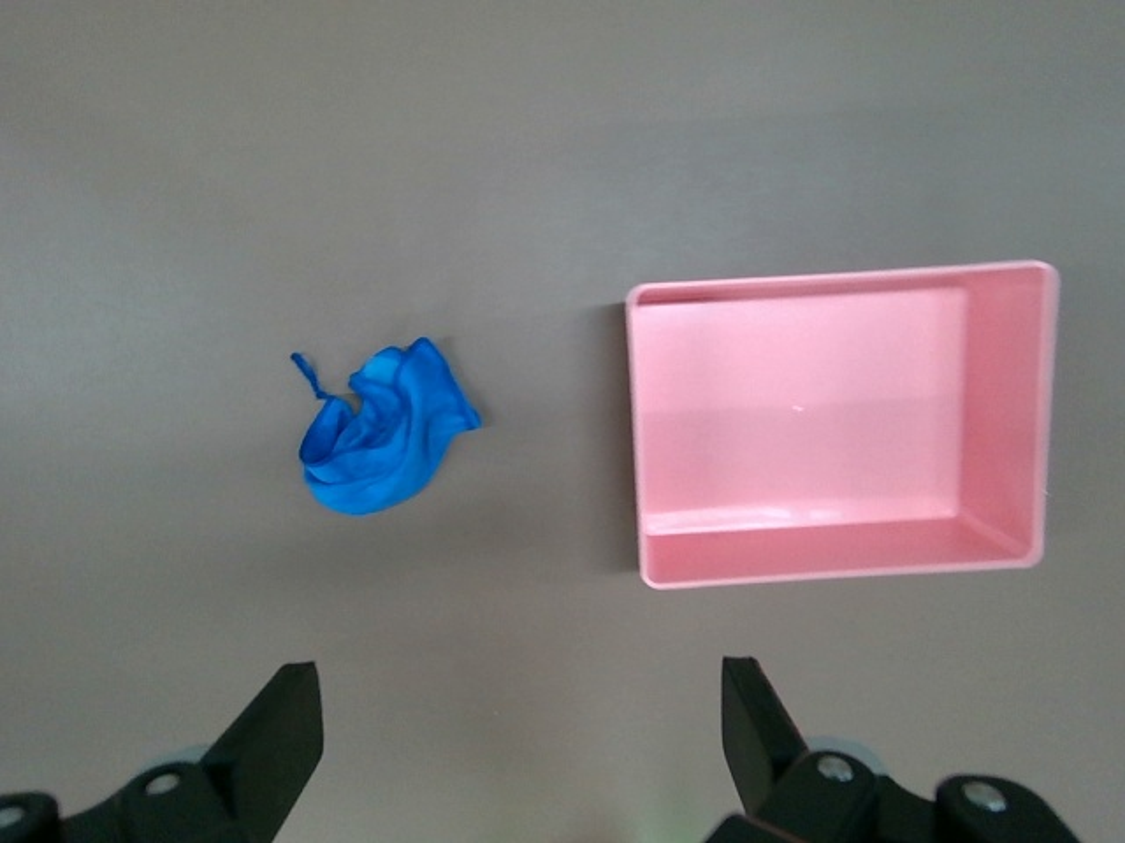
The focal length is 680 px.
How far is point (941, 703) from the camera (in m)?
0.669
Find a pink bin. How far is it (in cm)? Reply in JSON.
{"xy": [837, 425], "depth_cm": 62.0}
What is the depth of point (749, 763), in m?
0.126
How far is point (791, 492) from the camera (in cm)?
63.1
